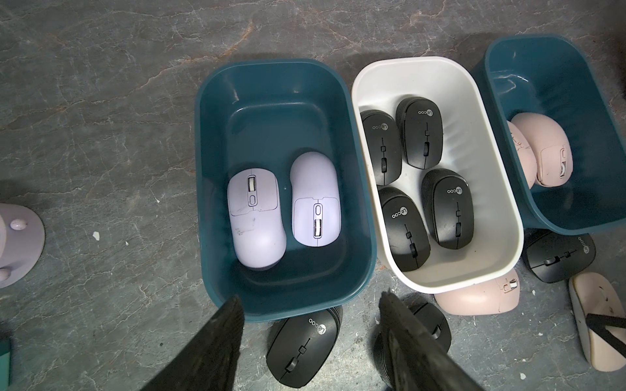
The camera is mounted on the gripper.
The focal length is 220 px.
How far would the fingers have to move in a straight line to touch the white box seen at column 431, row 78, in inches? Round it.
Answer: 12 inches.
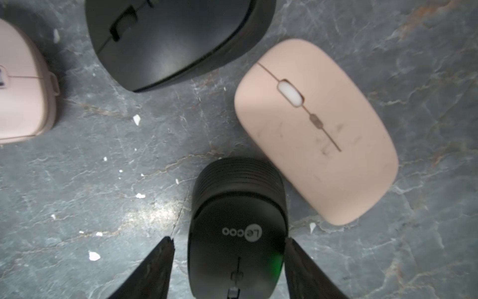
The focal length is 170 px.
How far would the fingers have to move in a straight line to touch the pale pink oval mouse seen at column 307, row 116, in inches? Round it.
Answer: 3 inches.
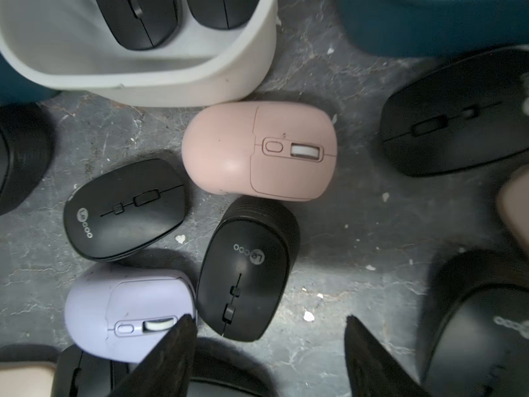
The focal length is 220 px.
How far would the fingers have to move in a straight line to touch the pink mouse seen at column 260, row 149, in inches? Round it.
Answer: 3 inches.
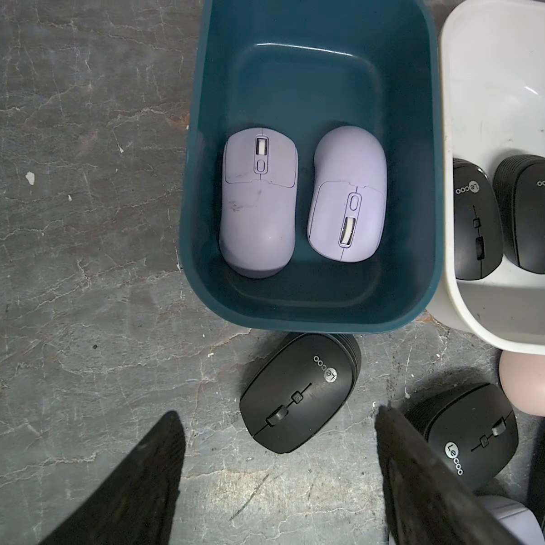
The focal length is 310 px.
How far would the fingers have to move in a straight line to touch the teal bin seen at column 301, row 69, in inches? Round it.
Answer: 11 inches.
